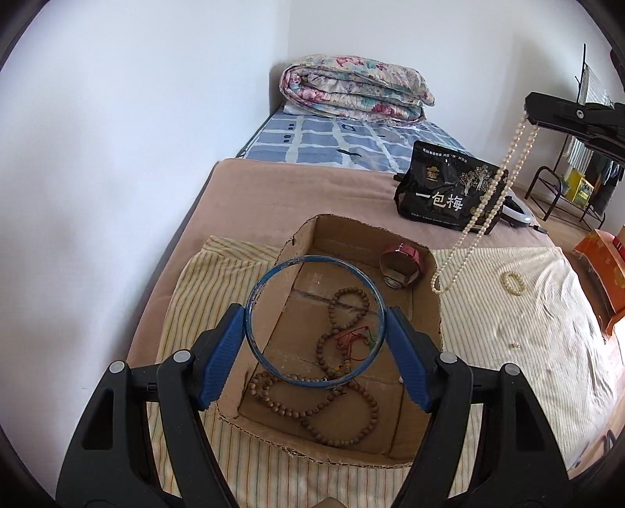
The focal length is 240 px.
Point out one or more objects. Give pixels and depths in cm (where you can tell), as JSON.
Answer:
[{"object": "striped cloth", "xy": [547, 324]}, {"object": "thin blue bangle", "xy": [315, 321]}, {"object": "cardboard box", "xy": [324, 231], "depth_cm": 32.4}, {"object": "pearl necklace", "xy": [484, 203]}, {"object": "small pearl bracelet", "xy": [514, 282]}, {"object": "pink watch", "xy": [402, 266], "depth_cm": 29.9}]

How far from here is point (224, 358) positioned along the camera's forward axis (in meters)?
0.082

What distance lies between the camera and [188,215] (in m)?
0.404

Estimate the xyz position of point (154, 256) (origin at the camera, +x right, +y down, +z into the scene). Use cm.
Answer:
(-23.8, 1.4, 30.6)

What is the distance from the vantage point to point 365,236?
12.32 inches

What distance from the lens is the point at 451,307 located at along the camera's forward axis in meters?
0.296

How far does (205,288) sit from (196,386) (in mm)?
241

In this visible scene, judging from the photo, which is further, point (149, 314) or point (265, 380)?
point (149, 314)

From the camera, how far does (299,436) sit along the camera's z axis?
170mm

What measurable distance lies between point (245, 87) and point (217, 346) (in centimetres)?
74.7

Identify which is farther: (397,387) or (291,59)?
(291,59)

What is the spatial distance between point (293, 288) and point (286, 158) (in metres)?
0.442

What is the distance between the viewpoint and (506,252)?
0.396 meters

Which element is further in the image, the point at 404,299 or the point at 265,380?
the point at 404,299

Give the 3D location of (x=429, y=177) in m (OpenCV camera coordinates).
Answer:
(0.213, -0.128, 0.395)

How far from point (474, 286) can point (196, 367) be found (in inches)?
15.69

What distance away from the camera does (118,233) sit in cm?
21.9

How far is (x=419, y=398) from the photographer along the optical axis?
0.212 feet
